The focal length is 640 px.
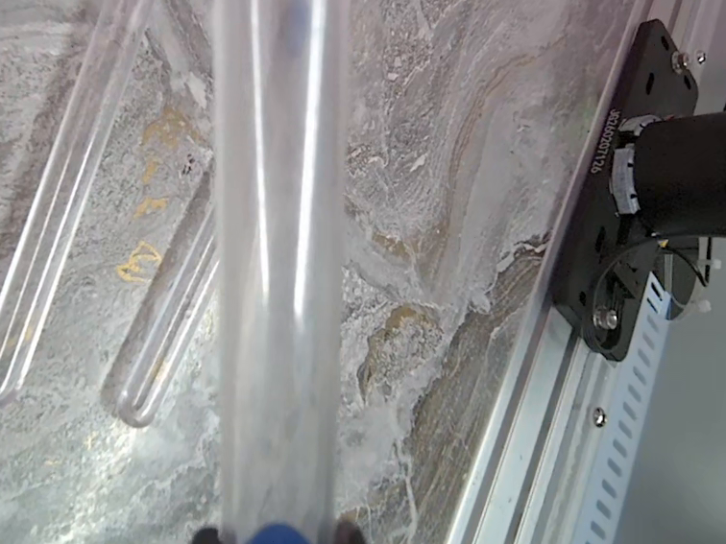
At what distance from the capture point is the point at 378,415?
285mm

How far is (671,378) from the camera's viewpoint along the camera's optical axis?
45.5 cm

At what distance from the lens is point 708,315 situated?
49.4cm

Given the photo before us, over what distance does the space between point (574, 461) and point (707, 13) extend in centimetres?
32.5

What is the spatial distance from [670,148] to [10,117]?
0.336 m

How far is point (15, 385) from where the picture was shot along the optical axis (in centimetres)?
18.5

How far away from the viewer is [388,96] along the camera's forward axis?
0.928ft

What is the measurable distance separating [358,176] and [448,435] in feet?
0.398

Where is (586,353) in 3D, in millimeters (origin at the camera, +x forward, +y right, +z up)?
(390, 121, -40)

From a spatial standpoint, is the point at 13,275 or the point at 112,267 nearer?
the point at 13,275

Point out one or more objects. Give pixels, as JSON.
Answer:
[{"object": "clear test tube", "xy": [283, 122]}]

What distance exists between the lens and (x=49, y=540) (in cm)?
19.4

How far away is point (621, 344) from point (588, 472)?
0.226ft

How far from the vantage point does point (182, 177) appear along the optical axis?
0.717ft

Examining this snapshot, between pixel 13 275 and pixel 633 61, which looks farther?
pixel 633 61

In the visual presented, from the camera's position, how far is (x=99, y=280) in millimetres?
200

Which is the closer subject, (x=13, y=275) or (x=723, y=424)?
(x=13, y=275)

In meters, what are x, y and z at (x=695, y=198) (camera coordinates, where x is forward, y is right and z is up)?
(0.365, 0.172, 0.039)
